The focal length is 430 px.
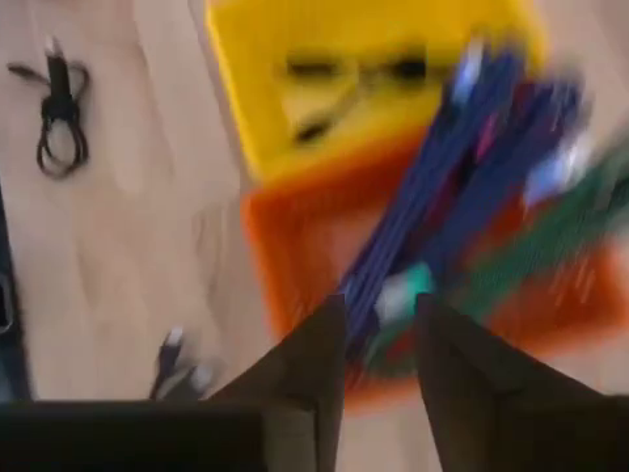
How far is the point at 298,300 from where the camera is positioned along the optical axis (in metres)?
0.223

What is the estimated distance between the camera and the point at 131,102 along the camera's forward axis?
1.098 ft

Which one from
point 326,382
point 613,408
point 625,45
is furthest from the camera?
point 625,45

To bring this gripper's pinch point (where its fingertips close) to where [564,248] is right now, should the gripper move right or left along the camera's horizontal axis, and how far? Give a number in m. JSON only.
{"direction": "right", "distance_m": 0.082}

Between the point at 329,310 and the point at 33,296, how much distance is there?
320 millimetres

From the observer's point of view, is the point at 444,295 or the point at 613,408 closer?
the point at 613,408

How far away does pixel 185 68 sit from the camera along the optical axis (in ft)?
1.071

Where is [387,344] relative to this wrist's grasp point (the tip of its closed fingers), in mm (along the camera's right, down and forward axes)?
(15, 29, 81)

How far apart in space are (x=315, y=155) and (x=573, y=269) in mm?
126

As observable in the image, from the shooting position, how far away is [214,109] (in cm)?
31.4

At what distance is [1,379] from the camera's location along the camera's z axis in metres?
0.319

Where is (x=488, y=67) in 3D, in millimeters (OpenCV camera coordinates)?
(73, -71, 175)

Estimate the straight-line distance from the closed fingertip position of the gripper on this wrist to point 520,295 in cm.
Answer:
9.6

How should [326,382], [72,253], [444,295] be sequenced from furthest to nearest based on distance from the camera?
1. [72,253]
2. [444,295]
3. [326,382]

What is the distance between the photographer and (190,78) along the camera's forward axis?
32.4 centimetres

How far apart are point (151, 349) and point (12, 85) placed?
0.260m

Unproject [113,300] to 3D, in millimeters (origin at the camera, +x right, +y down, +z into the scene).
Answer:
(-142, 46, 310)

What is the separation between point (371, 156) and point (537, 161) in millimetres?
73

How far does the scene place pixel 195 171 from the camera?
12.17 inches

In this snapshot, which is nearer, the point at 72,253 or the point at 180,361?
the point at 180,361

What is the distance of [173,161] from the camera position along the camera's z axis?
315 millimetres

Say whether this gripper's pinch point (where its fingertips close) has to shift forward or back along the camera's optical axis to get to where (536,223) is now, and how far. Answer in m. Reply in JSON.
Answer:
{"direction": "forward", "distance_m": 0.062}

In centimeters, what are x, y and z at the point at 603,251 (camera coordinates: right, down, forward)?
(11.7, 0.6, 16.3)

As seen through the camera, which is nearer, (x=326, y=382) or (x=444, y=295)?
(x=326, y=382)

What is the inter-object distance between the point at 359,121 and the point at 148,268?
178mm

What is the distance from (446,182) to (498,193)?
0.074 ft

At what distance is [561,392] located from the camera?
0.058 metres
